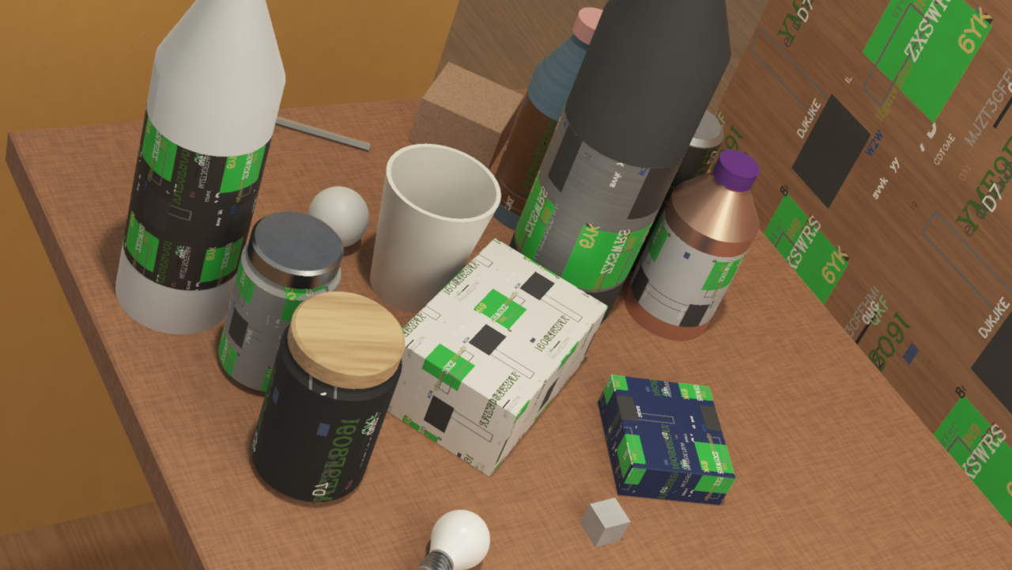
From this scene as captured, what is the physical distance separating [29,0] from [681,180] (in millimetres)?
643

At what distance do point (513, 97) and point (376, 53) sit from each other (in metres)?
0.443

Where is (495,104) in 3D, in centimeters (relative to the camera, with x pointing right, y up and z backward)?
(-0.8, 14.3, -118.3)

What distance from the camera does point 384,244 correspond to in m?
1.014

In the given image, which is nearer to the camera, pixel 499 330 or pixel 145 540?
pixel 499 330

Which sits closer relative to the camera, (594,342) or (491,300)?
(491,300)

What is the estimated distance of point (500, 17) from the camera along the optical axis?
3154mm

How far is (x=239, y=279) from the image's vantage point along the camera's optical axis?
907 mm

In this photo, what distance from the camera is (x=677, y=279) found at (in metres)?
1.071

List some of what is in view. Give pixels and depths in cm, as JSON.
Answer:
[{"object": "jar", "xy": [274, 290], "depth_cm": 88.9}, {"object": "box", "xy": [466, 114], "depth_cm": 116.2}]

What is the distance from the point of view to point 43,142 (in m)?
1.060

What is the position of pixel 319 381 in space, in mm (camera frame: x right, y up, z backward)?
(-104, -54, -831)

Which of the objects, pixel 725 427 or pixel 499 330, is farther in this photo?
pixel 725 427

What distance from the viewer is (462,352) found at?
37.10 inches

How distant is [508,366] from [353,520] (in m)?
0.138

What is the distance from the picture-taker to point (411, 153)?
3.352 ft

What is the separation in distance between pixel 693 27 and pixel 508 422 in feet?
0.885

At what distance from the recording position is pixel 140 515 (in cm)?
196.8
